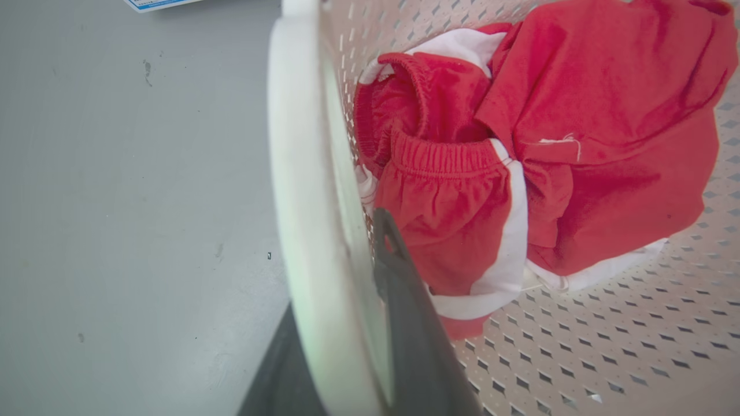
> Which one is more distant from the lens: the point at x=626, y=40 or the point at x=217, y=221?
The point at x=217, y=221
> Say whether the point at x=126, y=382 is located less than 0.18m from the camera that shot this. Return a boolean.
False
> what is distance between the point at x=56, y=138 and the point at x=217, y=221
0.274m
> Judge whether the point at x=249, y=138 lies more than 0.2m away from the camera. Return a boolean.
True
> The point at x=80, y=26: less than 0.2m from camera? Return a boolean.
False
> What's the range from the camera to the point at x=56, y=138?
0.395m
